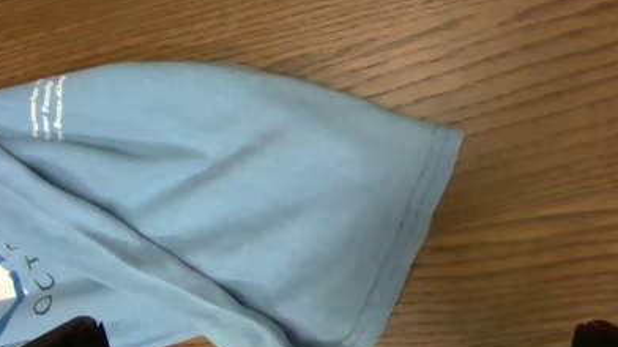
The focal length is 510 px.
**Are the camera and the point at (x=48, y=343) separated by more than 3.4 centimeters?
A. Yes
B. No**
A.

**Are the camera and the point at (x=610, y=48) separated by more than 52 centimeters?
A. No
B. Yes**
A.

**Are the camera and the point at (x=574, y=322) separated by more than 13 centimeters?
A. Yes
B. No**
A.

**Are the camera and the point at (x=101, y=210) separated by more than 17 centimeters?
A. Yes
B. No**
A.

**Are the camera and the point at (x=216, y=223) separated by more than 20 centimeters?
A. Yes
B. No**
A.

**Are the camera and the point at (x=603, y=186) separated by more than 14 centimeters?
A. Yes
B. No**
A.

